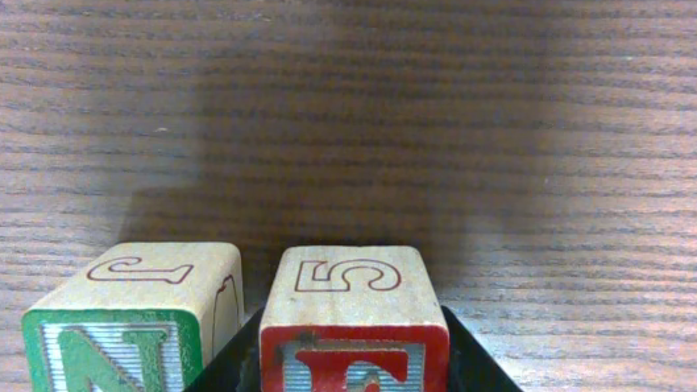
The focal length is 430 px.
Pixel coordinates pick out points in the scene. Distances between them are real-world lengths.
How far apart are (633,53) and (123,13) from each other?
0.350 ft

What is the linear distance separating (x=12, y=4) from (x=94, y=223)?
0.048m

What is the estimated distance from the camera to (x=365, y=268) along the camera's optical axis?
8.6 centimetres

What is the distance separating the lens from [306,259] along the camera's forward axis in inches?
3.56

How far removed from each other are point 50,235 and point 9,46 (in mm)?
41

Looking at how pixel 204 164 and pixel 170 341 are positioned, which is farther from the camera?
pixel 204 164

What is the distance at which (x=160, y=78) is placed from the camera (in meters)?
0.089

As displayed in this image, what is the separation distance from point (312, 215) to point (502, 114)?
47 mm

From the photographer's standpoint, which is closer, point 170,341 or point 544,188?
point 170,341

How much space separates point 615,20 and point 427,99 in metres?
0.042

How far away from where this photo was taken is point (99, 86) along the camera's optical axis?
0.089 metres

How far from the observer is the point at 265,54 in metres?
0.088

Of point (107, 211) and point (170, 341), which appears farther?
point (107, 211)

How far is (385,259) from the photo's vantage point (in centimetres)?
9.0

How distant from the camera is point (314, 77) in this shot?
0.293ft

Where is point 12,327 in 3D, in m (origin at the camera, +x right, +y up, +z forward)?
(-0.081, -0.032, 0.103)

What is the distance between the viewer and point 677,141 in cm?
9.5

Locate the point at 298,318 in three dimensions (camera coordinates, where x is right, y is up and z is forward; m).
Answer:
(-0.008, -0.020, 0.070)

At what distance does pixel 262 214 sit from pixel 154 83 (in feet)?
0.118

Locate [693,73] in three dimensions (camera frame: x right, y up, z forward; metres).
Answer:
(0.074, 0.026, 0.091)

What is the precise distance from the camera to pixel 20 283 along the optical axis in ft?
0.327
